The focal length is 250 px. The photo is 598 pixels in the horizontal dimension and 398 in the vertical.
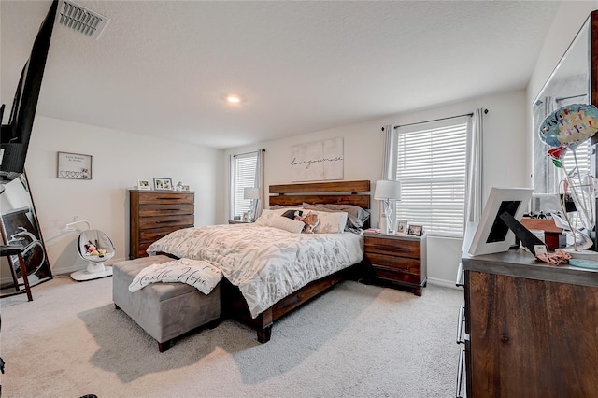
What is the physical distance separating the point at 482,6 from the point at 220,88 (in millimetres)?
2390

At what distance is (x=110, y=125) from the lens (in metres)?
4.20

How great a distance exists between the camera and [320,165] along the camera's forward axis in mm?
4477

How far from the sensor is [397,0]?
159 centimetres

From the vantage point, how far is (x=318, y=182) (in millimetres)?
4516

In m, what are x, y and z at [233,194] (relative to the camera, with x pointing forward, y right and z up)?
(6.10, -1.60, 0.10)

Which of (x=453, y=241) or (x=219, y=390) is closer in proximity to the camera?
(x=219, y=390)

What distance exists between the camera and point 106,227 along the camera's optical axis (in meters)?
4.33

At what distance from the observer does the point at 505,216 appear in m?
1.00

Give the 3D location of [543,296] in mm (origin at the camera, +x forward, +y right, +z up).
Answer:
(805, 784, -313)

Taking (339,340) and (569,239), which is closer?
(569,239)

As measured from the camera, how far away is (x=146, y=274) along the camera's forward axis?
2.06 metres

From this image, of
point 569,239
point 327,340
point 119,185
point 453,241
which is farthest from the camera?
point 119,185

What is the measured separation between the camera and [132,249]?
4406 millimetres

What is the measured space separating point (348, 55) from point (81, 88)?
292 centimetres

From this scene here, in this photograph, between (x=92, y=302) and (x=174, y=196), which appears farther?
(x=174, y=196)

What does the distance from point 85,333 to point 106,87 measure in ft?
8.14

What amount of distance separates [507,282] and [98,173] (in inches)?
212

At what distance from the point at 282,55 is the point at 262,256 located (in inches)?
68.3

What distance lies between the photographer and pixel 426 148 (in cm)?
348

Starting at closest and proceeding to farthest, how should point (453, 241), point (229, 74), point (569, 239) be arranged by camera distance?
point (569, 239) → point (229, 74) → point (453, 241)

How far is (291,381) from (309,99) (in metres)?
2.87

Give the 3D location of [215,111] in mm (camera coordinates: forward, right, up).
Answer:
(3543, -1181, 1234)
